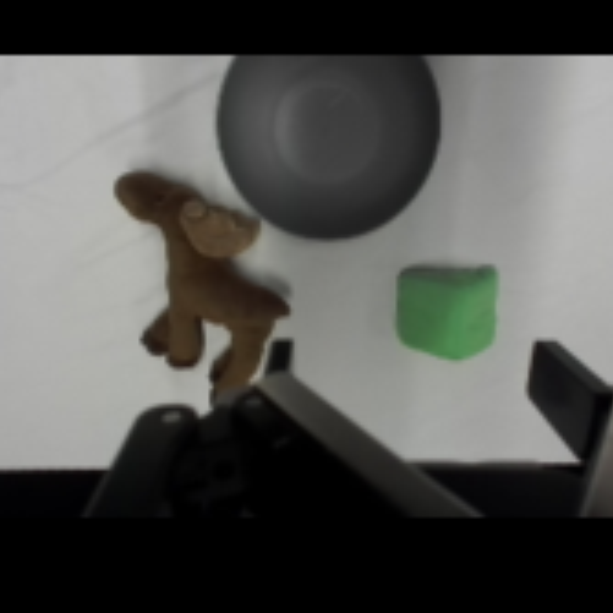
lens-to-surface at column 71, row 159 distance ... 41.2 centimeters
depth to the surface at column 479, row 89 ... 38.2 centimeters
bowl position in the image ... column 328, row 141
